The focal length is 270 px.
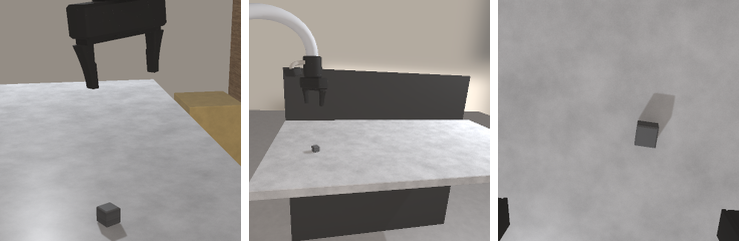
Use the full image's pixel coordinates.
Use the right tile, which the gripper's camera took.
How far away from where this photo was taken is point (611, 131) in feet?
0.983

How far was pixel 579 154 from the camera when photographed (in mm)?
309

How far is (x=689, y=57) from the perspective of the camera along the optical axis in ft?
0.898

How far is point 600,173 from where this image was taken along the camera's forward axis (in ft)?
1.026

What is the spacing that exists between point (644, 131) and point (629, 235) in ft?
0.474

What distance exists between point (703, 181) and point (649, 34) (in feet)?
0.566

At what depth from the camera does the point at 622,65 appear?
0.281 meters

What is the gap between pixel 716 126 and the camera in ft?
0.943

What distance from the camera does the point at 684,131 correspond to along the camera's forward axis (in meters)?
0.292

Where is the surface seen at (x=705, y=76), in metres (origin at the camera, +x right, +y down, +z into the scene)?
(0.089, -0.045, 0.276)

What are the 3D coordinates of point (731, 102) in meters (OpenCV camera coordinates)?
(0.117, -0.018, 0.280)

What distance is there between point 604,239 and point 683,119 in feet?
0.596

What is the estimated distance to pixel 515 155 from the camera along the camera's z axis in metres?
0.317
